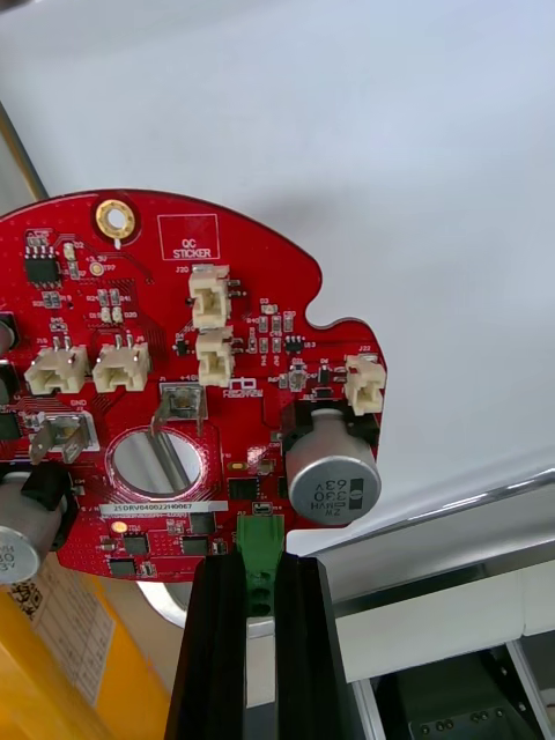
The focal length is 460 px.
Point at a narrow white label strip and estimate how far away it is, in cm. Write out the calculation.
Pixel: (164, 507)
Edges: (100, 511), (228, 507)
Size in pixels = sqrt((228 - 100)^2 + (511 - 507)^2) = 128 px
Physical size ≈ 3.2 cm
Depth = focal length * physical size / size in pixels = 460 * 3.2 / 128 = 11.5 cm
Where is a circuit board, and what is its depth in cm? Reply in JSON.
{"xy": [104, 319], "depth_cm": 9.1}
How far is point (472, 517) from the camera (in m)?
0.192
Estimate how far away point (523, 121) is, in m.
0.140
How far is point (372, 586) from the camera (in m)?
0.182
